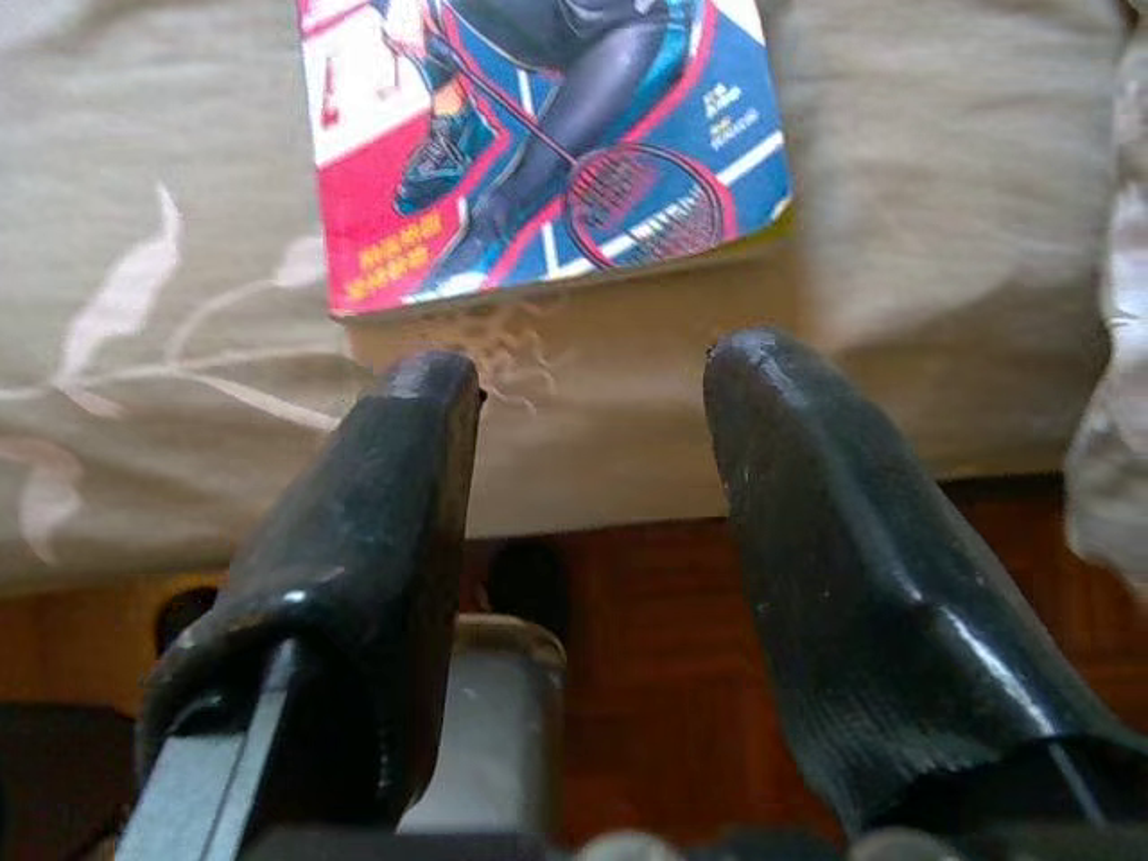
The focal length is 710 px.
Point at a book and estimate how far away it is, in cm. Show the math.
Location: (512, 144)
Edges: (317, 159), (777, 110)
Size in the image = √((777 − 317)² + (159 − 110)²) = 463 px
Actual size ≈ 14.8 cm
Depth = focal length × actual size ÷ size in the image = 710 × 14.8 ÷ 463 = 22.7 cm
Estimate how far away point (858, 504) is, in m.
0.061
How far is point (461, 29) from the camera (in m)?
0.227
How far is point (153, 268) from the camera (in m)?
0.231
